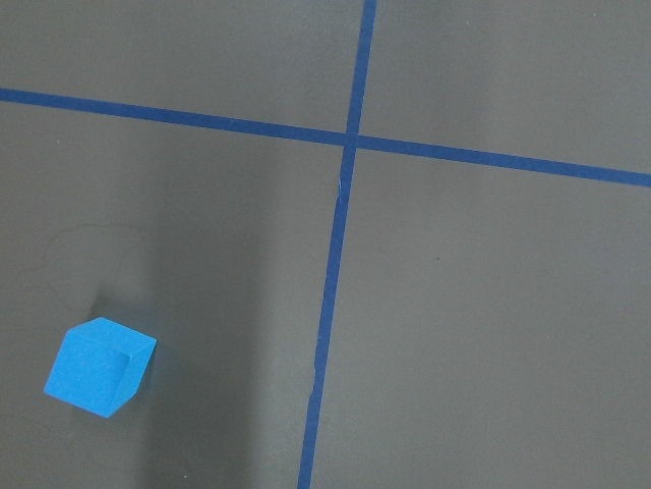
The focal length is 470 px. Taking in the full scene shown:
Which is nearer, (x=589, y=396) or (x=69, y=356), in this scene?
(x=69, y=356)

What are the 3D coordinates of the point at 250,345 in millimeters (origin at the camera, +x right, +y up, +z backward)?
(-61, -83, -379)

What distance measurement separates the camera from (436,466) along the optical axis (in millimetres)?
383

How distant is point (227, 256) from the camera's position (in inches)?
14.84

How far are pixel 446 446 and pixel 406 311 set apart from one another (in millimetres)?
116

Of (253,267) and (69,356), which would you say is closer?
(69,356)

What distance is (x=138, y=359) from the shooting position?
34.6 centimetres

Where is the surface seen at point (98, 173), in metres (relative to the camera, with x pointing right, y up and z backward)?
(-0.182, 0.055, -0.374)

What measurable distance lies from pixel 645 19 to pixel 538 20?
0.086 m

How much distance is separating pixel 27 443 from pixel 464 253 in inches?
15.26

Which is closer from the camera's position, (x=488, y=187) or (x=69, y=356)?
(x=69, y=356)

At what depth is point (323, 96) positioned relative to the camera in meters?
0.373

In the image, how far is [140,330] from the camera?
0.378 metres

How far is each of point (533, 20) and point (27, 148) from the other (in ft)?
1.360

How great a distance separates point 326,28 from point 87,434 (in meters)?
0.379

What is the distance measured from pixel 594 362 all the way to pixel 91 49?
47.5 cm

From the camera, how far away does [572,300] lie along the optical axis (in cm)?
37.9

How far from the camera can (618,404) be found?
15.01 inches

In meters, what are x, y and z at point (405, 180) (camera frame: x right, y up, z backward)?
(0.064, 0.050, -0.375)

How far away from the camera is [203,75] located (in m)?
0.372

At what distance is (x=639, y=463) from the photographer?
1.256 ft
